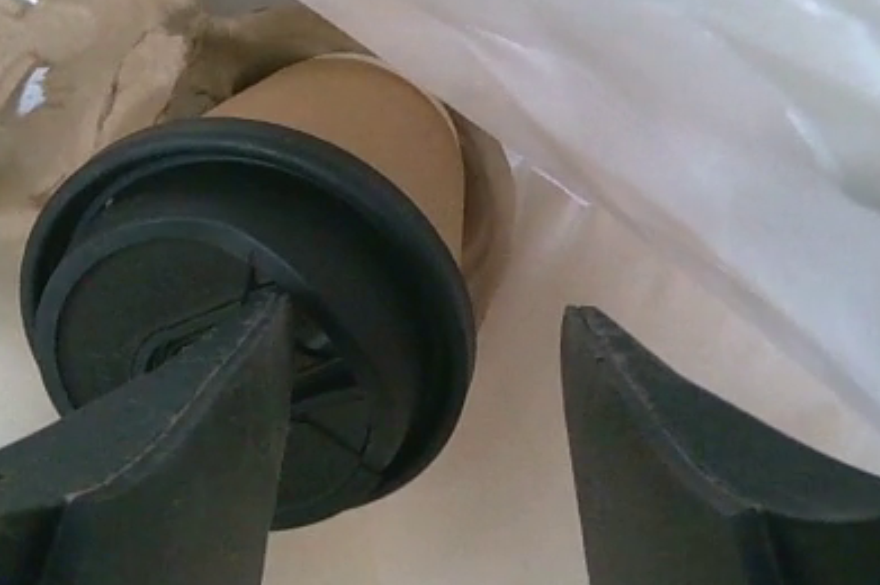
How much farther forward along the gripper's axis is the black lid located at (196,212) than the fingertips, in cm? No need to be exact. 1
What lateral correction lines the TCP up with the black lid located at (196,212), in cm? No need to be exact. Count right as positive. -4
